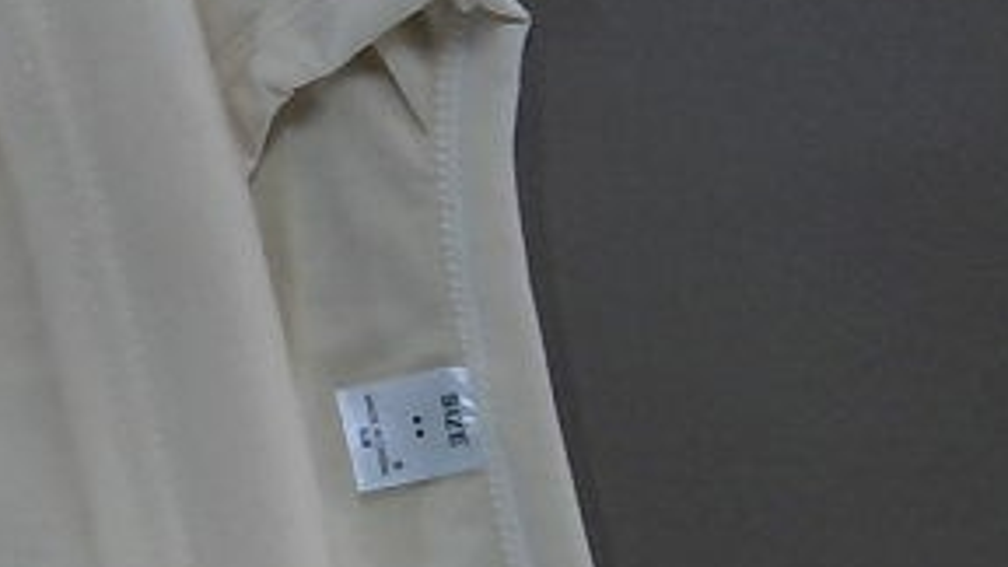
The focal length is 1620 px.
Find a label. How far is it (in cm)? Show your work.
Pixel: (411, 428)
Opposite edges: (348, 441), (479, 415)
Apparent size = sqrt((479 - 348)^2 + (441 - 415)^2) = 134 px
Real size ≈ 2.6 cm
Distance = focal length * real size / apparent size = 1620 * 2.6 / 134 = 31.4 cm
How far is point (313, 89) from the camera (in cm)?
31.8
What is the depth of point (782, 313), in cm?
29.5
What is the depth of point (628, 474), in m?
0.30
